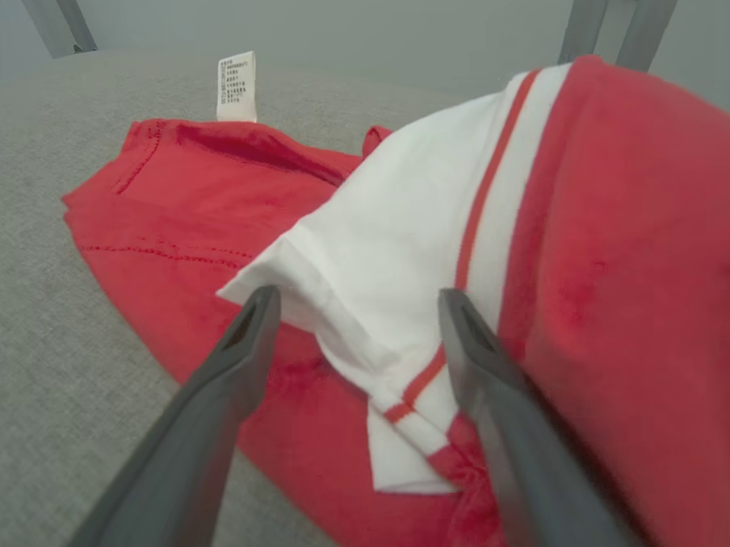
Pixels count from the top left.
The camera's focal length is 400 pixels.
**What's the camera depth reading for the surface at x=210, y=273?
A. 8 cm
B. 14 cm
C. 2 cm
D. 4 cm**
B

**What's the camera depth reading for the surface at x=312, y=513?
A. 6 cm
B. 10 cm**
B

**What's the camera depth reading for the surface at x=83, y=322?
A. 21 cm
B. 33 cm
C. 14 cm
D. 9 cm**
C

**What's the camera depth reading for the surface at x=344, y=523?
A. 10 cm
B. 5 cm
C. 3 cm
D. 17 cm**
A

